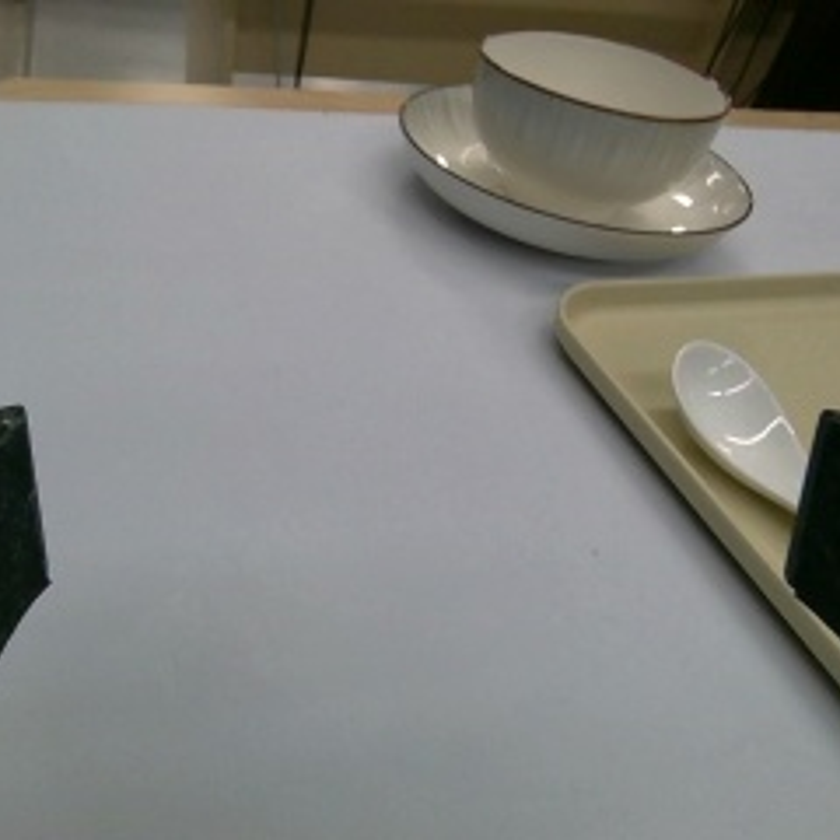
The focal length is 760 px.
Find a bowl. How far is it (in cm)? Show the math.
Position in the image: (596, 113)
Endpoints: (473, 92), (704, 149)
Span in the image = √((704 − 473)² + (149 − 92)²) = 238 px
Physical span ≈ 10.4 cm
Depth = focal length × physical span / span in the image = 760 × 10.4 / 238 = 33.2 cm
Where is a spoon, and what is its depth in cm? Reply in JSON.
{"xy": [740, 428], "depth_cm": 25.4}
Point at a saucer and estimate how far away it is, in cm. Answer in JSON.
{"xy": [607, 236], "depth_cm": 32.3}
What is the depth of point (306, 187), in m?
0.384
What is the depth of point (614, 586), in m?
0.216
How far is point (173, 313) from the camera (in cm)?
28.8
